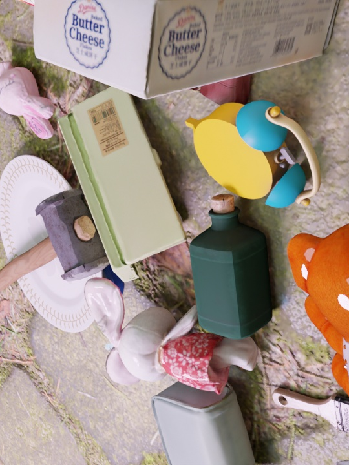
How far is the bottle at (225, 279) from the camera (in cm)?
56.5
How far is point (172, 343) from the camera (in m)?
0.600
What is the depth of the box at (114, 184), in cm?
62.2
